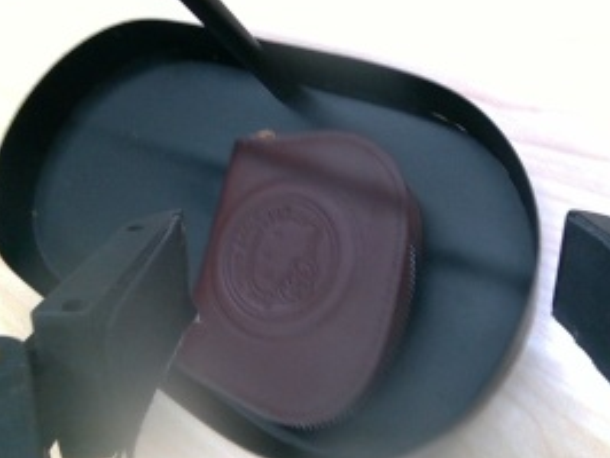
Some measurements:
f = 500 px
How wide is the pouch located at [313, 278], so I know how far to open the claw?
Answer:
0.08 m
So how far away from us is the pouch located at [313, 278] in this picture?
Answer:
0.18 m
